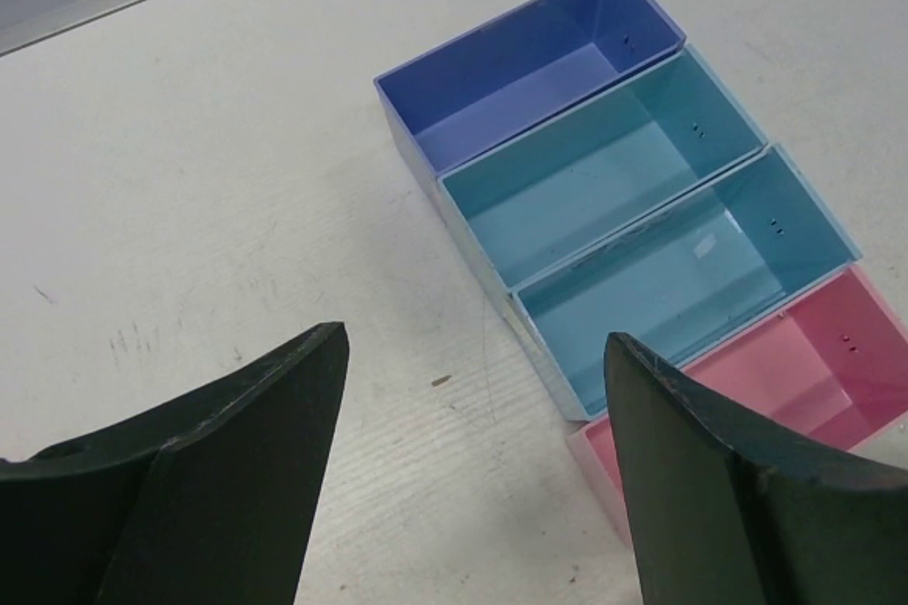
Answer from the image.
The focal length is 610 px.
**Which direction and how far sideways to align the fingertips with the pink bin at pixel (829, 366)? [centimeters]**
20.4 cm to the right

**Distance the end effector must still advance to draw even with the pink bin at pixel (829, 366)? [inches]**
about 4.2 in

